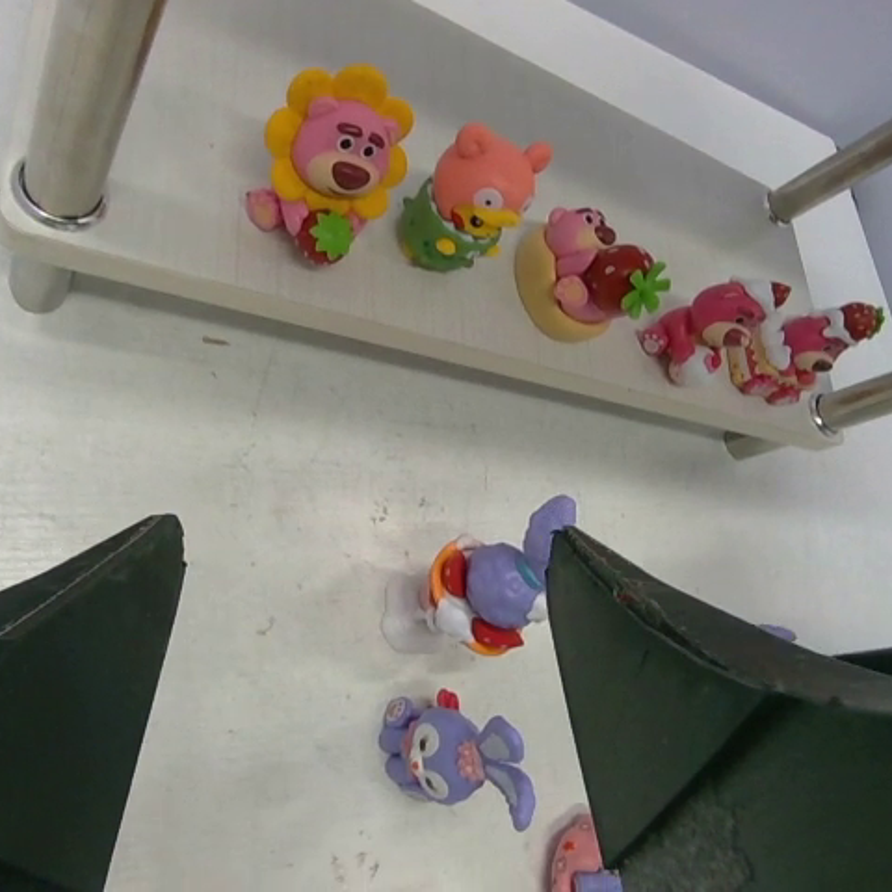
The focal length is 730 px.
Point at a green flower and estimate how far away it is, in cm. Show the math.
Position in the image: (643, 298)
Edges: (631, 316), (660, 263)
Size in pixels = sqrt((660 - 631)^2 + (316 - 263)^2) = 60 px
True size: about 2.5 cm
Distance = focal length * true size / size in pixels = 730 * 2.5 / 60 = 30.4 cm
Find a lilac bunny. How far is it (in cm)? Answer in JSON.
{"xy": [441, 760], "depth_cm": 27.7}
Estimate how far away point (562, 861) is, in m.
0.332
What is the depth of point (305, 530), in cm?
32.8
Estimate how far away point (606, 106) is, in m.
0.440
